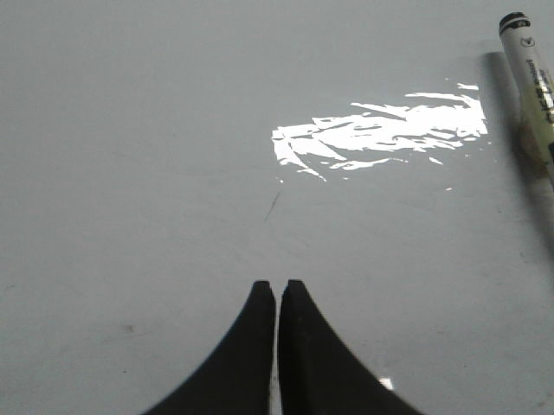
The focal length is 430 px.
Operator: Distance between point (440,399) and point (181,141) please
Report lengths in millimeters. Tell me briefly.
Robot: The vector from point (440,399) to point (181,141) has a length of 168 millimeters.
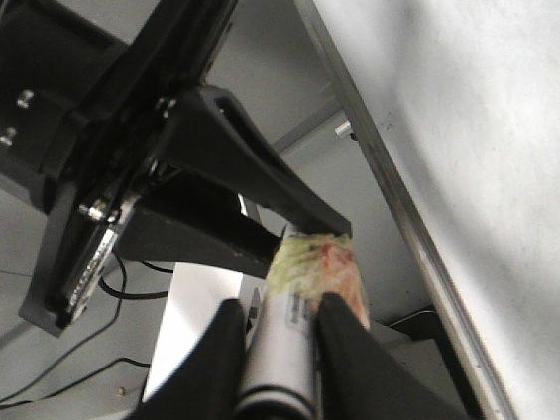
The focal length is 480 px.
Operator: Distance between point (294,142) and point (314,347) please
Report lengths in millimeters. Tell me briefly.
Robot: The vector from point (294,142) to point (314,347) has a length of 1401 millimeters.
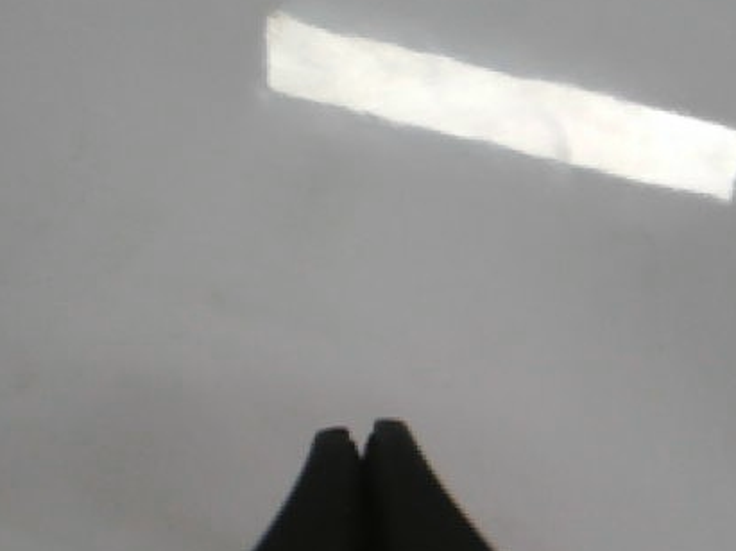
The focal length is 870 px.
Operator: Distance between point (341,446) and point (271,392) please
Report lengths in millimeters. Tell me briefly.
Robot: The vector from point (341,446) to point (271,392) has a length of 88 millimeters.
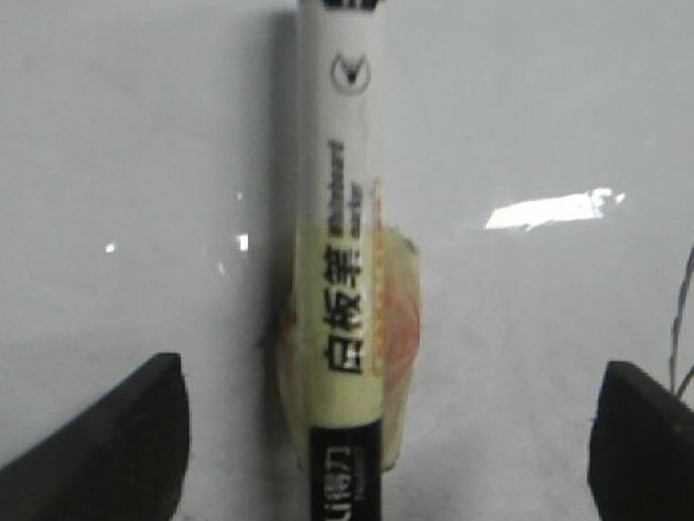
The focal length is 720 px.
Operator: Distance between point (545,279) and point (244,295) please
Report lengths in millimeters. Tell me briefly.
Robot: The vector from point (545,279) to point (244,295) has a length of 61 millimeters.
